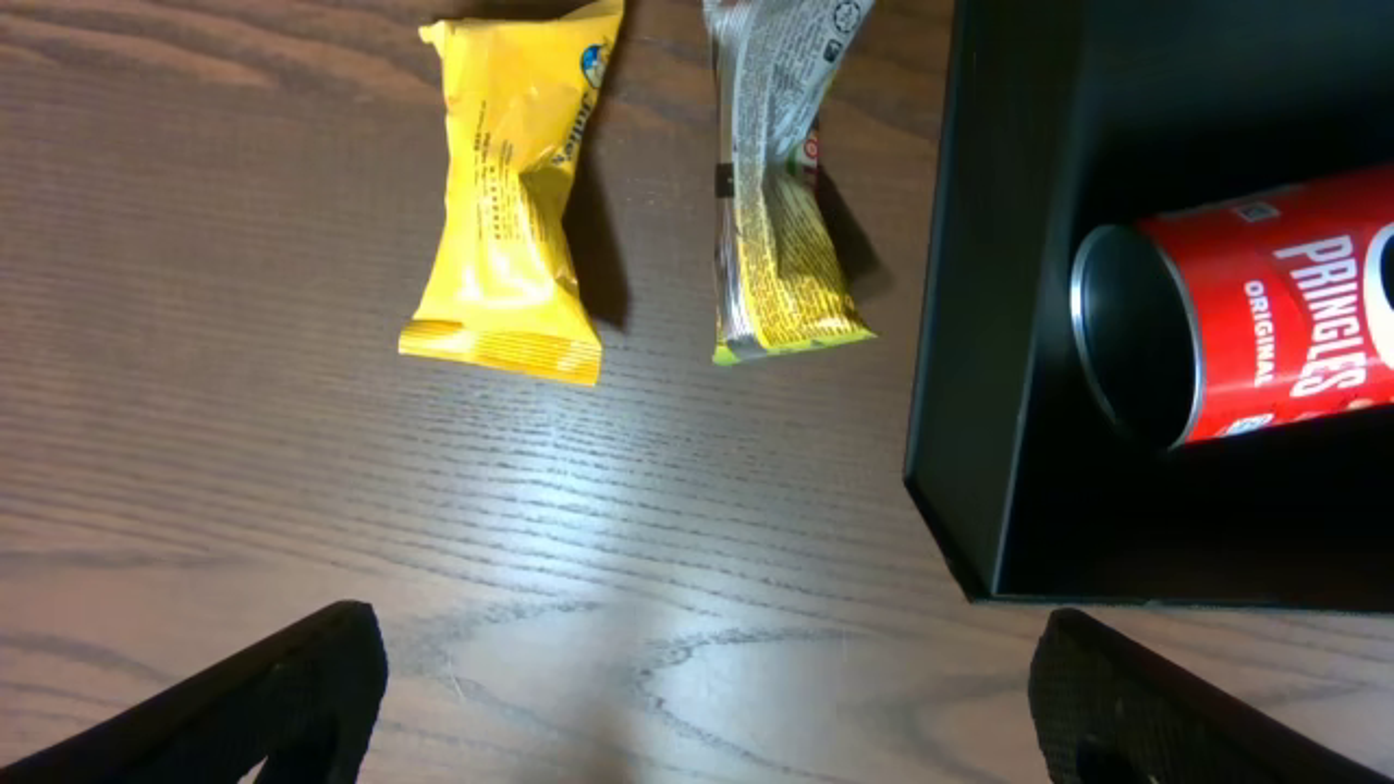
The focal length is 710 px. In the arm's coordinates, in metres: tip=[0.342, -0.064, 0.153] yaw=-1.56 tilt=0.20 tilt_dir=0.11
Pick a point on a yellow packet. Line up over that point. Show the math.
Yellow packet: at (502, 319)
Going straight down, the gripper lands at: (710, 372)
Gap right in the picture ≈ -0.064 m
Gap up in the picture ≈ 0.024 m
Picture right, in the arm's axes = (cos(yaw), sin(yaw)) = (cos(-1.56), sin(-1.56)) = (0.011, -1.000)
Picture up, in the arm's axes = (-sin(yaw), cos(yaw)) = (1.000, 0.011)
Move = gap right · picture right + gap up · picture up = -0.064 · (0.011, -1.000) + 0.024 · (1.000, 0.011) = (0.023, 0.064) m
New position = tip + move = (0.342, -0.064) + (0.023, 0.064) = (0.365, 0.000) m
Length of the move = √(0.023² + 0.064²) = 0.068 m
Lined up before moving (within 0.02 m)? 0.068 ≥ 0.02, so no
